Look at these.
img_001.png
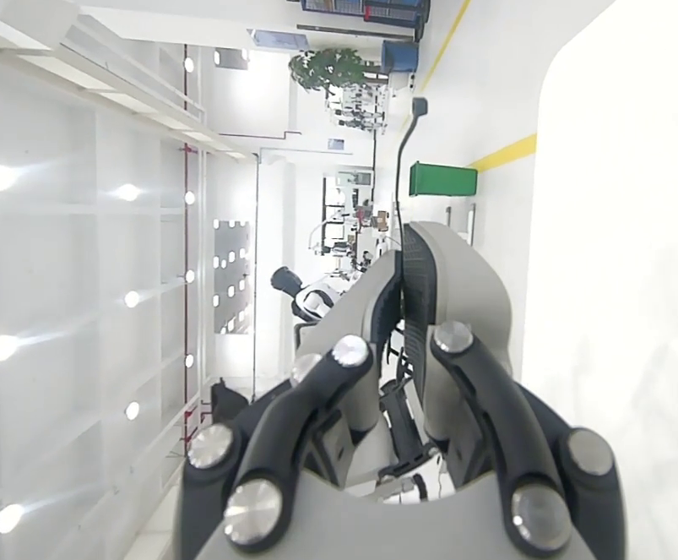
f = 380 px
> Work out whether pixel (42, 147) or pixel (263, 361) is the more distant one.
Ranking pixel (42, 147) and pixel (263, 361) by depth, the farther comes out as pixel (263, 361).
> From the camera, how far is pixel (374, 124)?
Along the camera's viewing axis, pixel (374, 124) is 6.30 m out.
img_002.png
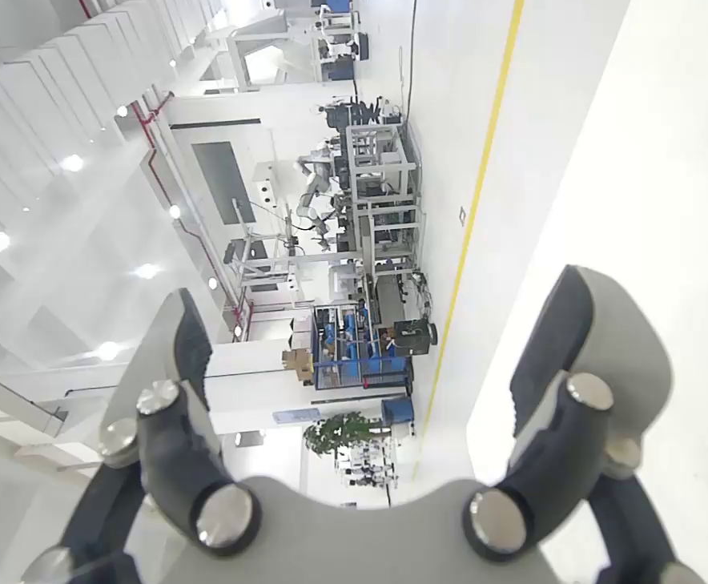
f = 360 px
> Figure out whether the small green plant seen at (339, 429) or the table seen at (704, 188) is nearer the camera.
For the table seen at (704, 188) versus the small green plant seen at (339, 429), closer to the camera is the table.
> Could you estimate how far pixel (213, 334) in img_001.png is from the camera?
The distance between the lens and pixel (213, 334) in img_001.png is 8.07 m.
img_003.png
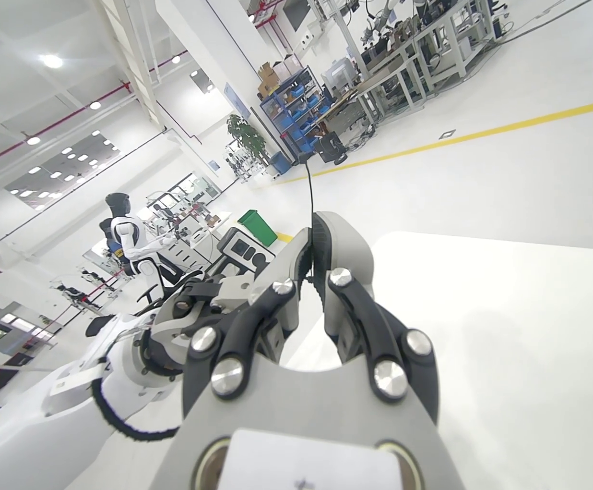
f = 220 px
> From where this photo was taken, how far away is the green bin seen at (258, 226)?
Measured from the camera, the green bin seen at (258, 226) is 2.59 m away.
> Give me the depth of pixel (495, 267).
By my estimate, pixel (495, 267) is 0.31 m from the camera.
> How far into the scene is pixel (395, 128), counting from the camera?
The camera sees pixel (395, 128) at a depth of 2.86 m.
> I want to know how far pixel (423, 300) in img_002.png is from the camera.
The range from the camera to pixel (423, 300) in img_002.png is 4.33 m.
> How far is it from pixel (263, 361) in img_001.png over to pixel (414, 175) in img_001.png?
Pixel (414, 175) in img_001.png lies at a distance from pixel (263, 361) in img_001.png of about 6.34 m.
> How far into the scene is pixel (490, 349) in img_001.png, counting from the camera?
By my estimate, pixel (490, 349) in img_001.png is 0.09 m from the camera.
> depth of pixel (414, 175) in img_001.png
Measured from the camera, pixel (414, 175) in img_001.png is 2.52 m away.
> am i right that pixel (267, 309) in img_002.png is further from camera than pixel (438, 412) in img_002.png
Yes
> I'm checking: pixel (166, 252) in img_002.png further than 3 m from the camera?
Yes
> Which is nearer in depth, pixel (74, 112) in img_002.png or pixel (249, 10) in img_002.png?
Pixel (74, 112) in img_002.png and pixel (249, 10) in img_002.png differ in depth, and the closer of them is pixel (74, 112) in img_002.png.
